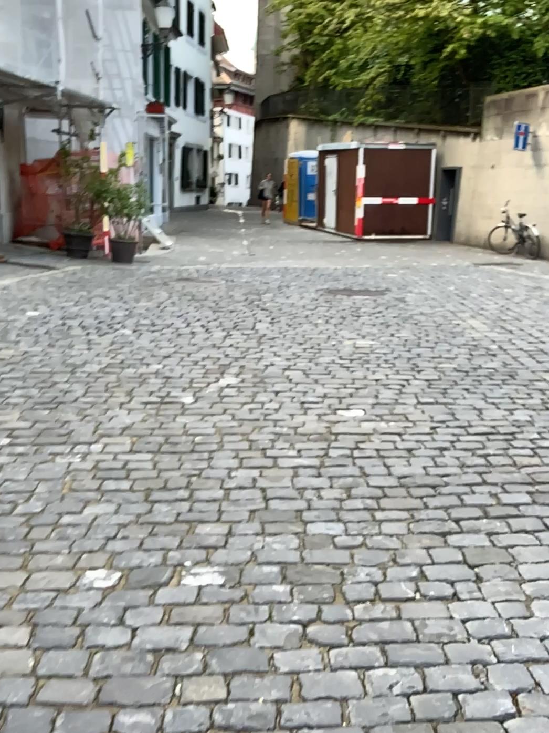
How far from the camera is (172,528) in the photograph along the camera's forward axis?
10.7 feet

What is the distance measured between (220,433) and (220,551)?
1.40 m

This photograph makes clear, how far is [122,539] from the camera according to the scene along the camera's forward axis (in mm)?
3156

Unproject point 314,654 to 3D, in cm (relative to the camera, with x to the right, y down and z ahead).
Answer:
(11, 82, 237)

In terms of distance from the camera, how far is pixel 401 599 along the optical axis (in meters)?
2.66

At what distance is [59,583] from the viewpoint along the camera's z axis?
2.83 meters

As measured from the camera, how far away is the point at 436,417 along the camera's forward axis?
458 cm

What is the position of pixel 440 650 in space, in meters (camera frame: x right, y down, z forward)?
(0.47, 0.81, 2.37)

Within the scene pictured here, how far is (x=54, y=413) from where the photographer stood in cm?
482

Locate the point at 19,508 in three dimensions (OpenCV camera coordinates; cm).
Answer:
(-104, 58, 347)

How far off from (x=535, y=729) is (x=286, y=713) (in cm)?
61

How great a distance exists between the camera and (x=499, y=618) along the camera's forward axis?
2523 millimetres

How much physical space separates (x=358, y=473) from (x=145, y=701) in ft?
5.88

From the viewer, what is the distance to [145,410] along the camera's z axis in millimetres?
4830

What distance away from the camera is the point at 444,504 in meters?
3.41
